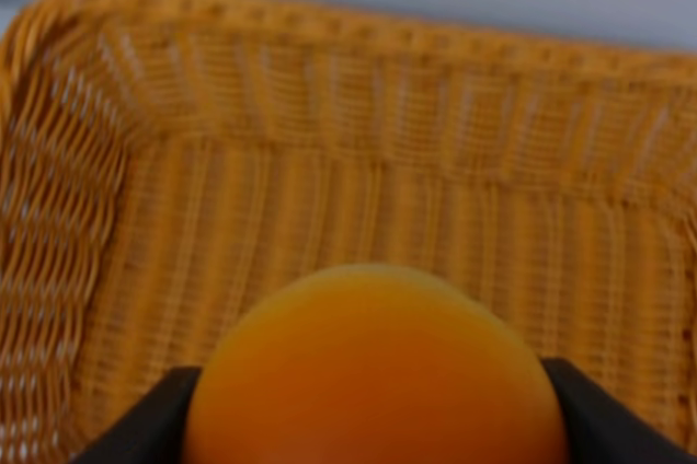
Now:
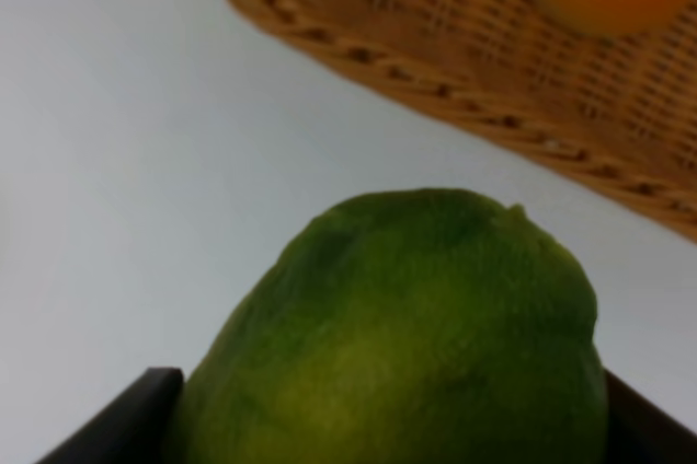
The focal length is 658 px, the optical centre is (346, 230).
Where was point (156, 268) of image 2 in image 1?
out of view
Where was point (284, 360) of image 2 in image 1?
moved
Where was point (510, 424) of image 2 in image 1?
moved
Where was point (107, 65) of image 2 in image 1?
out of view
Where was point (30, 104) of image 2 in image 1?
out of view
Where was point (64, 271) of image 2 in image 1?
out of view
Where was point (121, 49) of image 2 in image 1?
out of view
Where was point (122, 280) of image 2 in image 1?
out of view
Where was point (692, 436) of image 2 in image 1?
on the gripper
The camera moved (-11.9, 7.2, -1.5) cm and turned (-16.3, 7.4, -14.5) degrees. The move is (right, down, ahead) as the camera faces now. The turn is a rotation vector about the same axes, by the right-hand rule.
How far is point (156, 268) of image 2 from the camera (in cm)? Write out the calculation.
In image 1: out of view, so can't triangulate
Depth ≈ 27.1 cm
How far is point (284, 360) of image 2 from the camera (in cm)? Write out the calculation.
In image 1: it moved, so can't triangulate
Depth ≈ 8.5 cm
